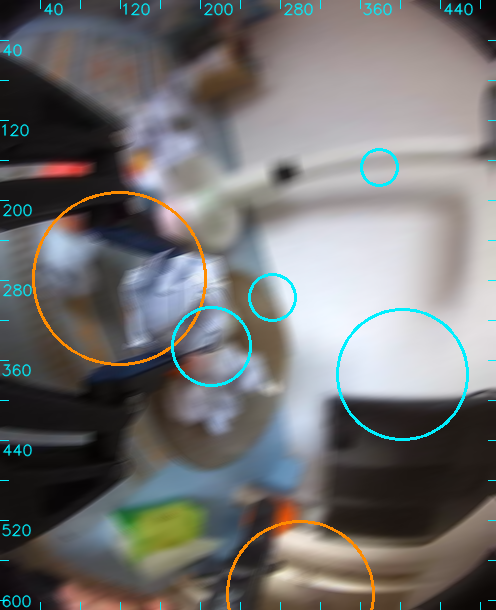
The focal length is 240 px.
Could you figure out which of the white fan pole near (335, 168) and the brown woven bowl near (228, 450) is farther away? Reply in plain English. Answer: the brown woven bowl
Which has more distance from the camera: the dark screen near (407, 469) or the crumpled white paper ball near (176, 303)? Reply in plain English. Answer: The dark screen is further away.
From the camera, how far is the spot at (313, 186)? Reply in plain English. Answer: Looks like 0.342 m.
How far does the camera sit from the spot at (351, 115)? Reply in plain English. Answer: About 0.254 m.
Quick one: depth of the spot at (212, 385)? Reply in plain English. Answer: That's 0.298 m.
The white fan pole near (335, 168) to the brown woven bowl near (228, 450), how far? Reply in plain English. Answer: roughly 0.416 m
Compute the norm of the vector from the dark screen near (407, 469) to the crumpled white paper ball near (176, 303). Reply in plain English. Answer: I get 0.522 m.
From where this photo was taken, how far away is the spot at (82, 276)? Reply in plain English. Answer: Looks like 0.169 m.
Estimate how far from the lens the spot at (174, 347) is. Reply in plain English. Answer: I'd estimate 0.104 m.
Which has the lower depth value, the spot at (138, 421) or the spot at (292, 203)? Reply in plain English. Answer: The closer one is the spot at (138, 421).
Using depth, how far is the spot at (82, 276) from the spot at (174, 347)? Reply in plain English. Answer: It comes to 0.131 m.
